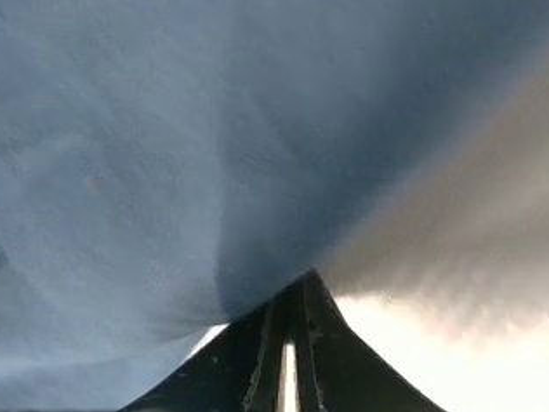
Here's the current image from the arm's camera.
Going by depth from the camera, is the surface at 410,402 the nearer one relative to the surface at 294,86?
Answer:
yes
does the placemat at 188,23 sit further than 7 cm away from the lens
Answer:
yes
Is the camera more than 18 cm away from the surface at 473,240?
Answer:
no
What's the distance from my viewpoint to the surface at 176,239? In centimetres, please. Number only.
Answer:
14.4
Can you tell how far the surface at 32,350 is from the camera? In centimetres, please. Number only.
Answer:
19.8
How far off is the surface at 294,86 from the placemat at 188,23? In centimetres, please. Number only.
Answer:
2.2
